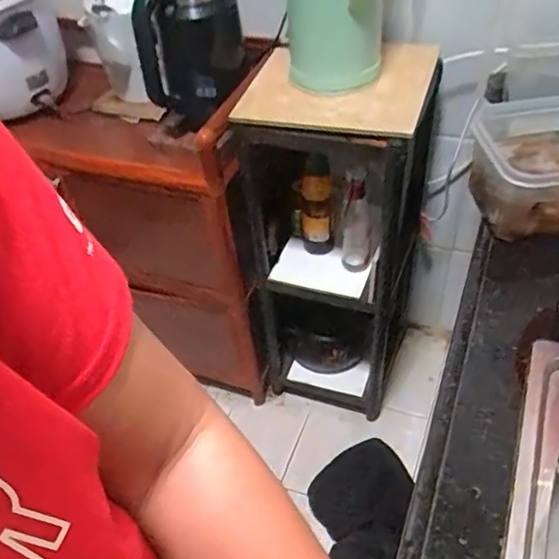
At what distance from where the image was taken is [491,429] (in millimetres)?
523

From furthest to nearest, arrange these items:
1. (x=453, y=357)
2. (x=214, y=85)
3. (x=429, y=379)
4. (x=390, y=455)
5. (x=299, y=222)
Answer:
(x=429, y=379)
(x=390, y=455)
(x=299, y=222)
(x=214, y=85)
(x=453, y=357)

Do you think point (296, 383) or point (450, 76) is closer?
point (450, 76)

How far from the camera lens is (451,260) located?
143.8cm

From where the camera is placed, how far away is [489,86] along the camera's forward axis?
3.275 feet

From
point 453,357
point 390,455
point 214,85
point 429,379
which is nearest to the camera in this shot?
point 453,357

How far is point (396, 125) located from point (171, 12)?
42.1 centimetres

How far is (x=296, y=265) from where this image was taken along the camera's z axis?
124.2cm

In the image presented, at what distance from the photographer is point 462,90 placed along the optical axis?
1.156 metres

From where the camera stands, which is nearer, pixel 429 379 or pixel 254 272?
pixel 254 272

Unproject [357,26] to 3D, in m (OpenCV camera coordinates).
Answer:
(0.117, -0.371, 0.911)

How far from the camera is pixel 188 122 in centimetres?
110.6

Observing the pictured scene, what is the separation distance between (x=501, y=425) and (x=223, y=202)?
67.4 centimetres

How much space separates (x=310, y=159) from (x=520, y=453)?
2.164 ft

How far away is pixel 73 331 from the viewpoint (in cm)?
22.6

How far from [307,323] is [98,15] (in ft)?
2.420

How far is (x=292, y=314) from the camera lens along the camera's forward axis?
133.9 centimetres

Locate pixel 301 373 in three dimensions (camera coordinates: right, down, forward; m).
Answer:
(0.057, 0.245, 1.438)

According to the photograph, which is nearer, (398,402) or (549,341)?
(549,341)

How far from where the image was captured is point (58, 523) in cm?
17.0

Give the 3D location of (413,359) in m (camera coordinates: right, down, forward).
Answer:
(0.380, 0.229, 1.588)

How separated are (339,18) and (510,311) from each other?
1.823 feet

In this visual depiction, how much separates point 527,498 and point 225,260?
0.770 m
